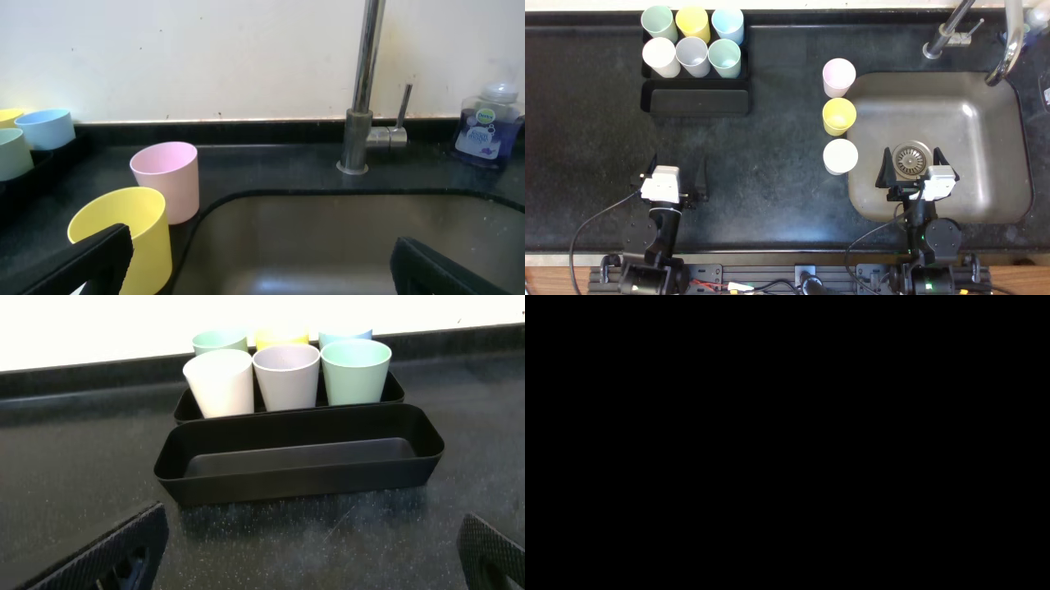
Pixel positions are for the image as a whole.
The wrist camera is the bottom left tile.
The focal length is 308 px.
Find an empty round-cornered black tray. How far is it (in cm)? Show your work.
Position in the image: (303, 479)
Endpoints: (155, 466), (443, 440)
Apparent size = sqrt((443 - 155)**2 + (466 - 440)**2) = 289 px
True size ~ 27.0 cm
Depth = focal length * true size / apparent size = 308 * 27.0 / 289 = 28.8 cm
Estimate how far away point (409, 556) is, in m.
0.237
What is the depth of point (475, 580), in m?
0.087
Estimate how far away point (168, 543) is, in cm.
26.2
